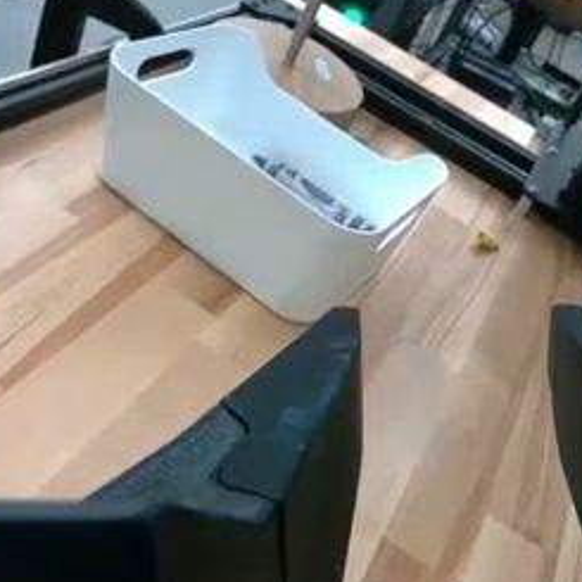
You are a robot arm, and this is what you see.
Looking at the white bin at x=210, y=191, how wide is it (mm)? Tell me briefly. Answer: The span of the white bin at x=210, y=191 from edge to edge is 199 mm.
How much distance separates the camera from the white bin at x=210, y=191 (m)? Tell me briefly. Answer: The camera sees the white bin at x=210, y=191 at a depth of 0.439 m.
